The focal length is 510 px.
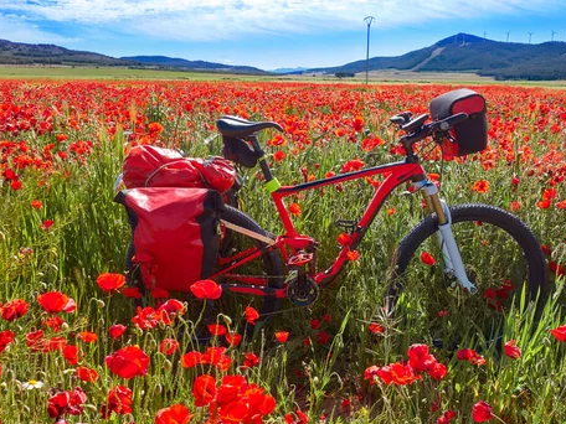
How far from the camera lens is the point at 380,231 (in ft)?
9.44

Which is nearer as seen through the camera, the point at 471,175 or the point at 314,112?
the point at 471,175

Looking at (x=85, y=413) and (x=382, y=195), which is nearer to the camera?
(x=85, y=413)

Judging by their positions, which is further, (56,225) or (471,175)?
(471,175)

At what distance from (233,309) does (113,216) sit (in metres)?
0.91

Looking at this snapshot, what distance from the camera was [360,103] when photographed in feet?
27.5

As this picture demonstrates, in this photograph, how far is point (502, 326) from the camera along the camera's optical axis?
2.69m

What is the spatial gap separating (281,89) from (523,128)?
9.49 m

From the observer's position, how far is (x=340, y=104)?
314 inches

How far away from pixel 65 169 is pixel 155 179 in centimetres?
129

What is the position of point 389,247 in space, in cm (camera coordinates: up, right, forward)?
(-19, 58, 276)

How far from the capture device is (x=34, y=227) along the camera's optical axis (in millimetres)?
3044

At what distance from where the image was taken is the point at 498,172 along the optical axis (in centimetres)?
358

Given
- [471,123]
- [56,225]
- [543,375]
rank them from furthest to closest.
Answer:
1. [56,225]
2. [471,123]
3. [543,375]

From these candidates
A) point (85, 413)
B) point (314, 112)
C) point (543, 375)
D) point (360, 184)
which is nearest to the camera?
point (85, 413)

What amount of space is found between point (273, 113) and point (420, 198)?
2.88 meters

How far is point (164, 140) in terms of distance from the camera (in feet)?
15.3

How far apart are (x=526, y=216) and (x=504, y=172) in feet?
1.74

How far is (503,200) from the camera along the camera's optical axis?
332cm

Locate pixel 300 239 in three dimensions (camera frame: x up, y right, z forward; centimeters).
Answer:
(-15, 10, 267)

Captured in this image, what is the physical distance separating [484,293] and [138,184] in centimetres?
189

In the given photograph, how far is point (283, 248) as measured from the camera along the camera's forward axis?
2739 millimetres

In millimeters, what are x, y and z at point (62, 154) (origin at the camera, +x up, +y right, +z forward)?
(449, -1713, 4090)
